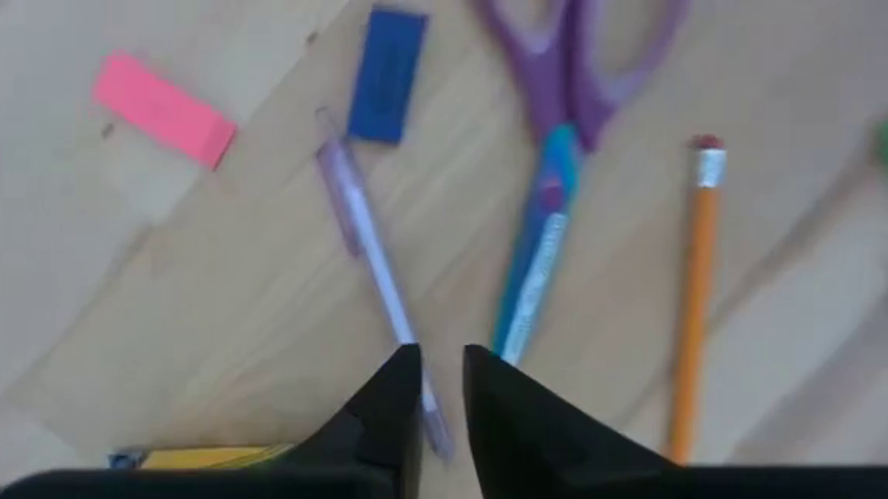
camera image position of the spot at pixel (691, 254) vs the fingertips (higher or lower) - Higher
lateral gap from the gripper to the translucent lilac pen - Left by 3 cm
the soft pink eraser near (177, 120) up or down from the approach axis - Up
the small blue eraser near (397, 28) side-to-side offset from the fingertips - Left by 1 cm
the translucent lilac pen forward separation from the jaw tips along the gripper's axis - 10 cm
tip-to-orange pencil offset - Right by 11 cm, up by 4 cm, forward by 10 cm
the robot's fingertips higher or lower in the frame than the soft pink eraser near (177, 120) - Lower
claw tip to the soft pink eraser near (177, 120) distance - 14 cm
